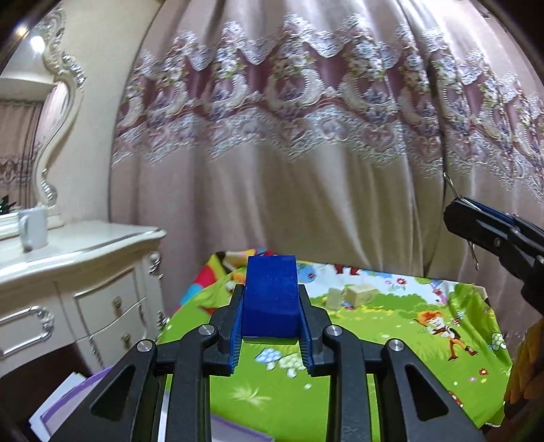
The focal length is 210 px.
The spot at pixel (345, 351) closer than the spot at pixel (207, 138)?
yes
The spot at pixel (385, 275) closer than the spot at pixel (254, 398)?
no
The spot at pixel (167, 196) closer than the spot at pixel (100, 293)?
no
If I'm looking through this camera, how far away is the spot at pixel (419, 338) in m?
approx. 0.375 m
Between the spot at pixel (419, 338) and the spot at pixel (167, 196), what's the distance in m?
approx. 0.905 m
